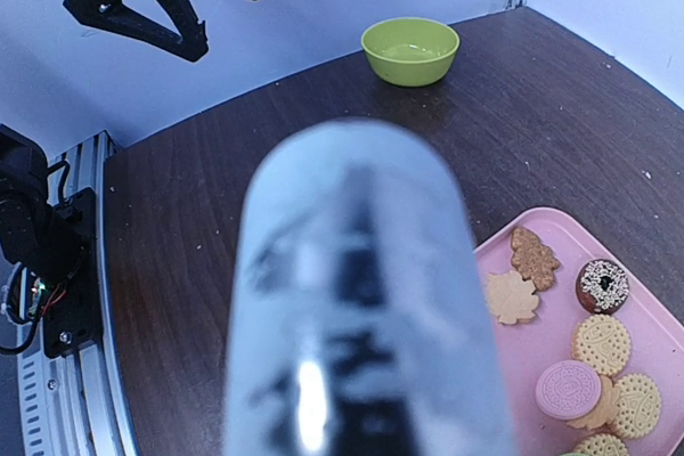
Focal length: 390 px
What is the green bowl at (x=410, y=51)'s position relative to the fingertips, in the tool frame? Roughly is fine.
Answer: Travel 0.06 m to the right, 0.08 m up and 0.44 m forward.
How far is it, along the gripper's heading, from the fingertips to the pink tray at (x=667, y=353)? Roughly is fine.
Answer: 0.09 m ahead.
With 0.1 m more along my pointing direction, would I still be short of the brown leaf-shaped cookie at (x=535, y=262)? Yes or no?
Answer: Yes.
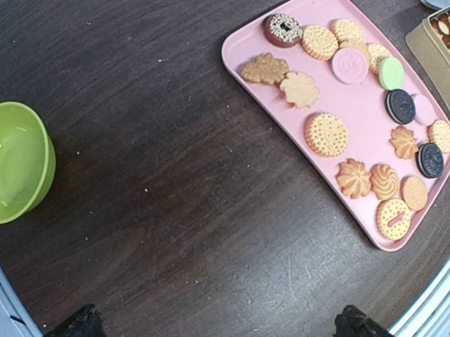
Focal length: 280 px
What is the pink tray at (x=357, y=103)'s position relative to the fingertips, in the tool frame? Roughly is fine.
Answer: Travel 0.16 m to the right, 0.05 m up and 0.25 m forward.
How far is it, along the gripper's heading, from the fingertips to the green bowl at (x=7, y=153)? Roughly is fine.
Answer: 0.17 m ahead.
